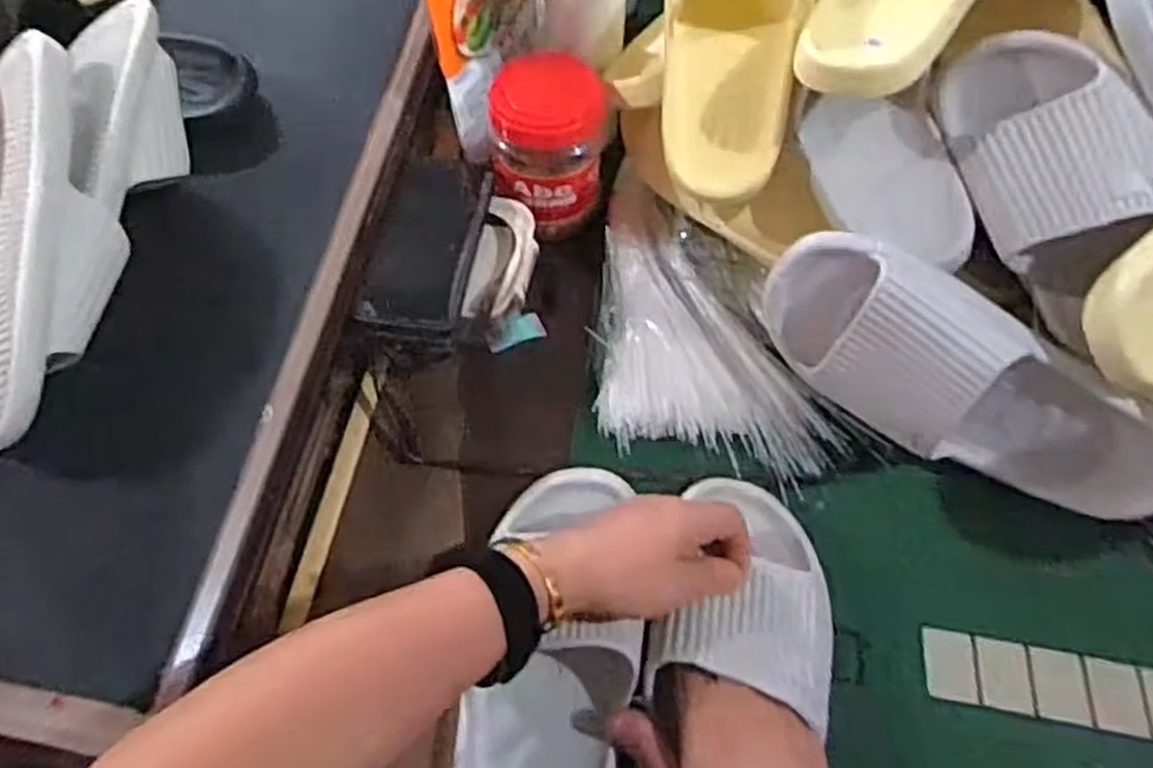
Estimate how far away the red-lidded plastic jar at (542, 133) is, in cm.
65.6
